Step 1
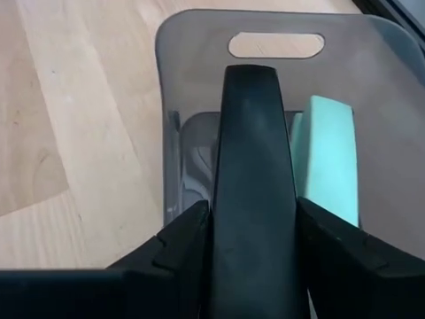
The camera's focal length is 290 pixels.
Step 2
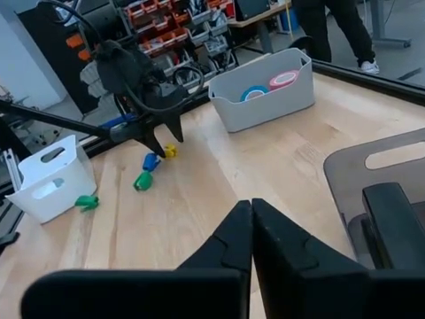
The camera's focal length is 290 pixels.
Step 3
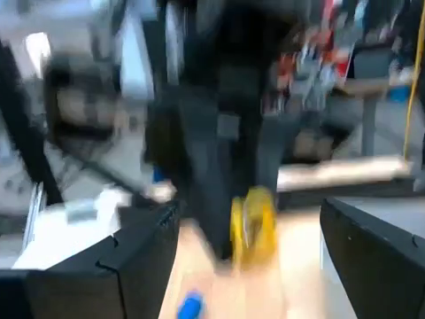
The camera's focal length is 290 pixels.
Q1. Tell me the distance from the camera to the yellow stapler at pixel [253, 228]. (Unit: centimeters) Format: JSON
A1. {"estimate_cm": 10.2}

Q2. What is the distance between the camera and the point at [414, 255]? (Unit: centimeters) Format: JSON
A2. {"estimate_cm": 6.1}

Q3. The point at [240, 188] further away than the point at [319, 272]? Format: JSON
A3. {"estimate": false}

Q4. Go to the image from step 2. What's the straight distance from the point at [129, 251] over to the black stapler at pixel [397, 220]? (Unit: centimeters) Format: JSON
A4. {"estimate_cm": 32.1}

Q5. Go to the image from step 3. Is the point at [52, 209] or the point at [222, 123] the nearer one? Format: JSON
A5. {"estimate": "point at [222, 123]"}

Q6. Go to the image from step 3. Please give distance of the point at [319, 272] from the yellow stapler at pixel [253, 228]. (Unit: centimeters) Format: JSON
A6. {"estimate_cm": 34.2}

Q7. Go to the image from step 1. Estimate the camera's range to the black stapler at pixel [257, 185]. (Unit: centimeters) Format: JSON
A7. {"estimate_cm": 10.2}

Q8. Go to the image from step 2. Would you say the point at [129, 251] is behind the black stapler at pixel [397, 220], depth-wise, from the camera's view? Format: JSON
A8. {"estimate": true}

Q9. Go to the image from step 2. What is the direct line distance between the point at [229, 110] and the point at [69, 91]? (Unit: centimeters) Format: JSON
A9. {"estimate_cm": 474.8}

